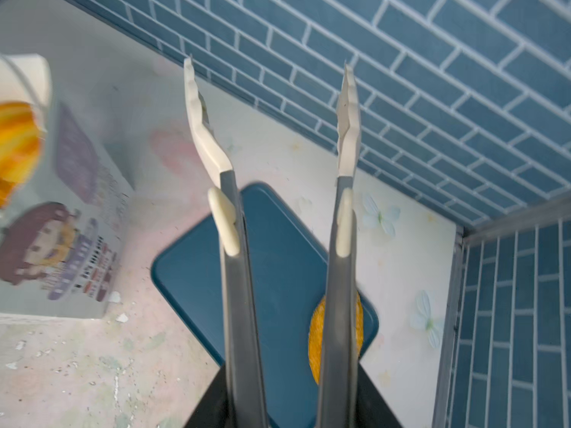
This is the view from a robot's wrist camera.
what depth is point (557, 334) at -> 44.2 cm
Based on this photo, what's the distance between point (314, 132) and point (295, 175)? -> 11.9 cm
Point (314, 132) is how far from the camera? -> 62.6 cm
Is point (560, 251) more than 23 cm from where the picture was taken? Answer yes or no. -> yes
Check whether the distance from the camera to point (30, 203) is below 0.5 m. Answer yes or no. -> yes
